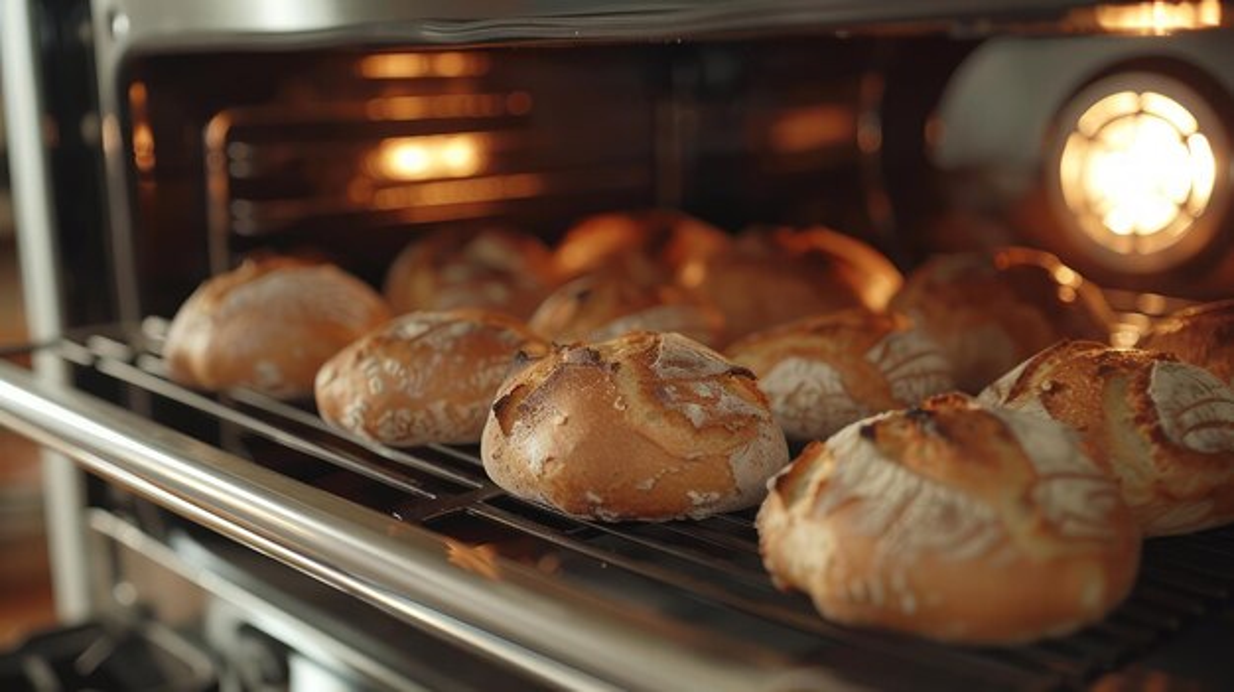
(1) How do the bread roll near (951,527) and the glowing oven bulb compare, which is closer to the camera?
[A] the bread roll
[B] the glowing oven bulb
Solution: [A] the bread roll
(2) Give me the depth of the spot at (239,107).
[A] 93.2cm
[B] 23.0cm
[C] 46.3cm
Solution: [A] 93.2cm
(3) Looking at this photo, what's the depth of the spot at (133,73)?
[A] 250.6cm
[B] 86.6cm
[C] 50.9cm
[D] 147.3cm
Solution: [B] 86.6cm
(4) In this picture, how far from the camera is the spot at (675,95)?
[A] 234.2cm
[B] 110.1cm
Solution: [B] 110.1cm
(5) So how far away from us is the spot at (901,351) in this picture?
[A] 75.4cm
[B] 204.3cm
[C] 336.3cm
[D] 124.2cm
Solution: [A] 75.4cm
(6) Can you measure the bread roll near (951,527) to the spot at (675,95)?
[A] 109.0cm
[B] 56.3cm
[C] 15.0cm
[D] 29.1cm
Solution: [B] 56.3cm
